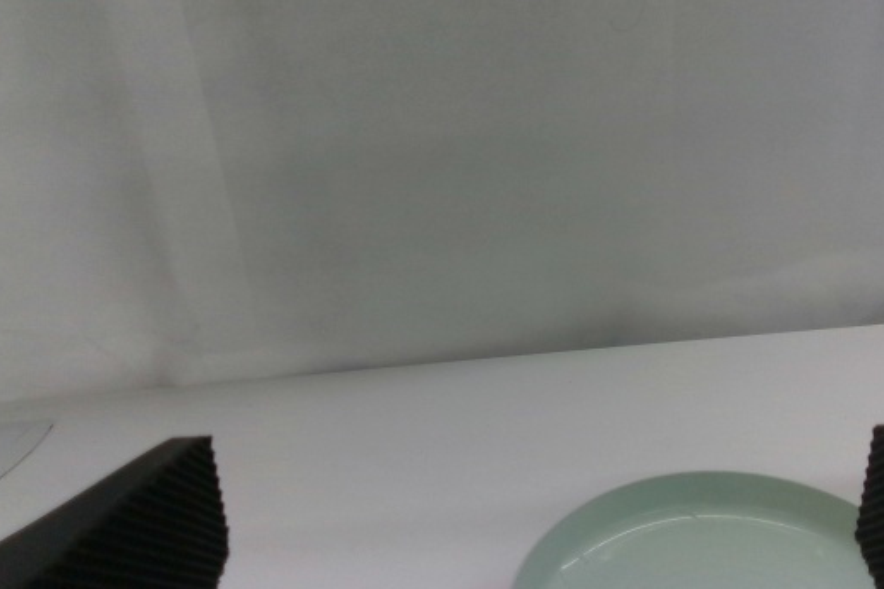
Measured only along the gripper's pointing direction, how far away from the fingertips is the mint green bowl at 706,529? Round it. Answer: 23 cm ahead.
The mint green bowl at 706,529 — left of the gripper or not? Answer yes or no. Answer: no
